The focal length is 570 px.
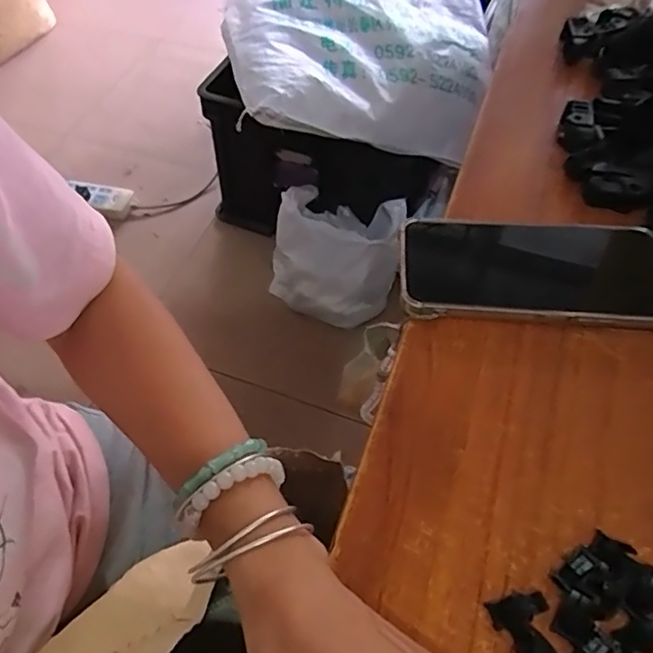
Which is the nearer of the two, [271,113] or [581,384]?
[581,384]

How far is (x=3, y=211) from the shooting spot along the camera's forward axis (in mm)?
222

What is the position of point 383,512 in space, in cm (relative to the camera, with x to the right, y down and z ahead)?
(2.7, 9.6, 29.9)

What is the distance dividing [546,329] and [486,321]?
0.115 ft

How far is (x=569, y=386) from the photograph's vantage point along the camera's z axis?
1.146 feet

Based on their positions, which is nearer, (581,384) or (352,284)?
(581,384)

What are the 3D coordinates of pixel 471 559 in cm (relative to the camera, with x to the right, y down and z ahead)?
(6.9, 11.4, 28.9)

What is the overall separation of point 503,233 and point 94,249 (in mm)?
310

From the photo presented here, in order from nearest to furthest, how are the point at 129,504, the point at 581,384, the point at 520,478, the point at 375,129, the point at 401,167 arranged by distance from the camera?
the point at 520,478
the point at 581,384
the point at 129,504
the point at 375,129
the point at 401,167

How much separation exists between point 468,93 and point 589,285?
0.54m

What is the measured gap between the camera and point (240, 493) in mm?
251

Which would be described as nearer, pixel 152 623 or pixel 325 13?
pixel 152 623

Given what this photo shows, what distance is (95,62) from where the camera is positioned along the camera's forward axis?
71.33 inches

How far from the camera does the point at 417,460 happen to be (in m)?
0.32

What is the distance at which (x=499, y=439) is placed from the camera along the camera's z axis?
326 mm

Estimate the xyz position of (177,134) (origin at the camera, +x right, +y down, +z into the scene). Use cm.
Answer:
(-40.9, -52.1, 150.9)

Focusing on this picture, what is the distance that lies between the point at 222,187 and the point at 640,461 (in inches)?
40.46

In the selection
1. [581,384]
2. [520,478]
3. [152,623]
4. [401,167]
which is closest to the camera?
[152,623]

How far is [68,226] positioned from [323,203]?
0.86m

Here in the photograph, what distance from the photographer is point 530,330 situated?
1.217 feet

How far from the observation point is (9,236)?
8.90 inches

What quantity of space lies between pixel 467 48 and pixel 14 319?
0.86 meters

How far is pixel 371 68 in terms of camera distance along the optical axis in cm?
79.7
